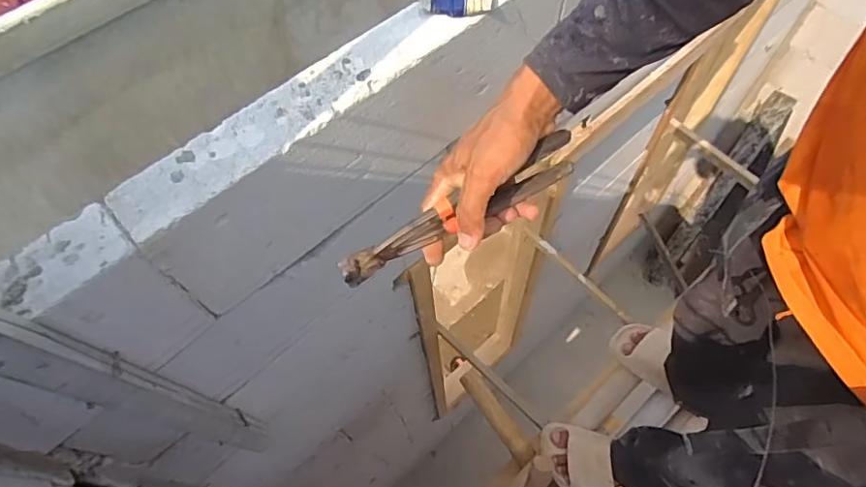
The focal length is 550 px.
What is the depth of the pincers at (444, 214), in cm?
46.6
